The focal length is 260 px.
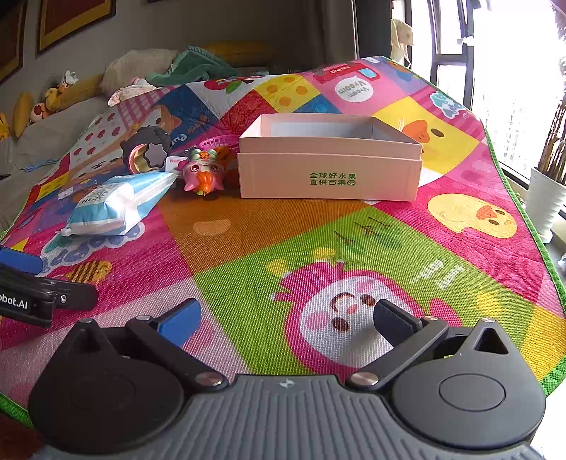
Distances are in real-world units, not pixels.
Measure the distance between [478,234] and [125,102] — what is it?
33.48 inches

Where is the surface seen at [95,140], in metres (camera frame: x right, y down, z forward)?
(-0.534, -0.275, 0.554)

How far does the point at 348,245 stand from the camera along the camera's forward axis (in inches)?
8.44

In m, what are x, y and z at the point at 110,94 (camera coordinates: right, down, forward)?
(-0.815, -0.668, 0.879)

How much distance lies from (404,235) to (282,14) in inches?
48.55

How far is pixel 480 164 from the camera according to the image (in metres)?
0.38

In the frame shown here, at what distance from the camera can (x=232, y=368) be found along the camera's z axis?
0.405 ft

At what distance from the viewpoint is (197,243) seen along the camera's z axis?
0.708 feet

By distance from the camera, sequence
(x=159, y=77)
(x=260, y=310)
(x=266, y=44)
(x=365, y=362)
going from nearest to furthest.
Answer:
(x=365, y=362) < (x=260, y=310) < (x=159, y=77) < (x=266, y=44)

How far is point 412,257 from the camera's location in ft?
0.66

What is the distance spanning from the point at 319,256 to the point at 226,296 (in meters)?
0.08

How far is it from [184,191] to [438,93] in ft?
2.06

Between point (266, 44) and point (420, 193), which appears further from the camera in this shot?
point (266, 44)

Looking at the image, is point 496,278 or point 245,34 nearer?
point 496,278

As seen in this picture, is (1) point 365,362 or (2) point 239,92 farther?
(2) point 239,92

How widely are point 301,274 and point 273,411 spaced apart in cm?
14.1

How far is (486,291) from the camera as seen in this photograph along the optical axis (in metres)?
0.16

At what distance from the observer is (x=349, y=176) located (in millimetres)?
268

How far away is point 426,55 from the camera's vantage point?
2.34 metres

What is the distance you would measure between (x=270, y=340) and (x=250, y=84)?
1.715ft

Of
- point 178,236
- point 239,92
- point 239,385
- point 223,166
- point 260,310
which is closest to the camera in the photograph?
point 239,385

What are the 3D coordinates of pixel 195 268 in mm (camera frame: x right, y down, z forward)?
(-69, 22, 190)

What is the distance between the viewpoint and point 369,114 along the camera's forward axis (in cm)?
47.2
